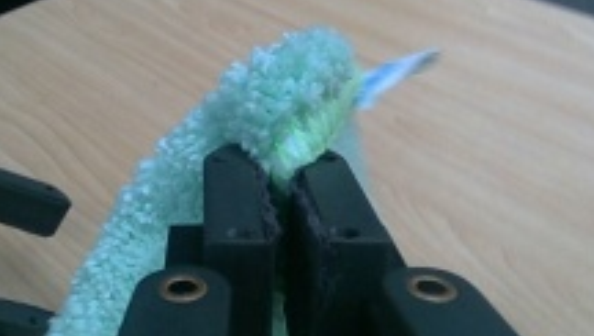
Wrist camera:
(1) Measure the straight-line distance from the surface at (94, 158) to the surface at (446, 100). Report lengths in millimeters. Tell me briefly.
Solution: Straight line: 228 millimetres.
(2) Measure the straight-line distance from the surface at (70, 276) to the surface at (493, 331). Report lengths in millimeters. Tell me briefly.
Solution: Straight line: 256 millimetres.
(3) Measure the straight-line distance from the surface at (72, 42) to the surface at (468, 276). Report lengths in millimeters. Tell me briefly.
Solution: Straight line: 334 millimetres.
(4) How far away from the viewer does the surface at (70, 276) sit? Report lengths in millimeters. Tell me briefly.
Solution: Depth: 283 millimetres.
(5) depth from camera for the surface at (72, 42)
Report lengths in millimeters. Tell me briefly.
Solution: 449 millimetres from the camera.
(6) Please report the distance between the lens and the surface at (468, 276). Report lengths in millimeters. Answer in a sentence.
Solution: That's 296 millimetres.
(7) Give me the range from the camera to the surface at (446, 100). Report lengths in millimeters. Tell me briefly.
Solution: 403 millimetres or so.
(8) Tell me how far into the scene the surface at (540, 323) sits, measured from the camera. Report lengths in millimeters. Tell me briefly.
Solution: 278 millimetres.
